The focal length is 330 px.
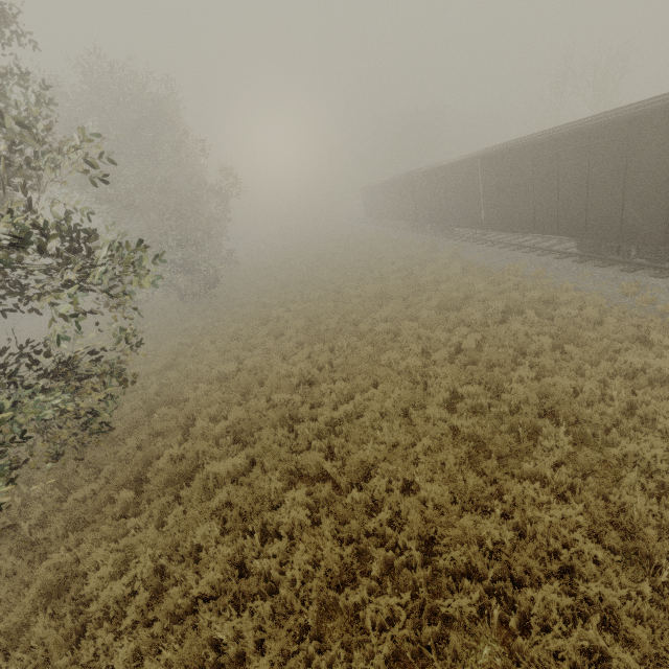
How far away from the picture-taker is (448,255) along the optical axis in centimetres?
1991

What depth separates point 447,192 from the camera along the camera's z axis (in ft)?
68.8

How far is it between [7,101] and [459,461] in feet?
32.3

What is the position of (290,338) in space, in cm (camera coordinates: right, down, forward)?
(-196, 16, 1473)

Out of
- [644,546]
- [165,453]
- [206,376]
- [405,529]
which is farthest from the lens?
[206,376]

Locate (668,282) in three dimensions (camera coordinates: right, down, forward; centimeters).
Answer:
(994, -154, 995)

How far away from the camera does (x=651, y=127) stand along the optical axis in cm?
902

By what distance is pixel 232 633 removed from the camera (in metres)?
4.62

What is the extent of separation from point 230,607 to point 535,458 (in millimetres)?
5690

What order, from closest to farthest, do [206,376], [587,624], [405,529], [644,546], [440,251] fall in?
[587,624], [644,546], [405,529], [206,376], [440,251]

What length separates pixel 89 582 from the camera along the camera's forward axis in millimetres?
5684

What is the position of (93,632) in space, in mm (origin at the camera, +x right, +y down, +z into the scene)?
(-3728, 4618, 5176)

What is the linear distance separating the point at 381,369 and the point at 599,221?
918 centimetres

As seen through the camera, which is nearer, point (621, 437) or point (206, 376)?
point (621, 437)

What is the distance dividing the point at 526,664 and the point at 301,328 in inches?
493

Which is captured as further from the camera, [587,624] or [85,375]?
[85,375]

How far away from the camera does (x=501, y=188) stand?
1580 cm

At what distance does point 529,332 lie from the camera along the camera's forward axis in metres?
9.98

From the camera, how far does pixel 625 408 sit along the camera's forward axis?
6.75 meters

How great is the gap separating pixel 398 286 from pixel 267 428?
36.6ft
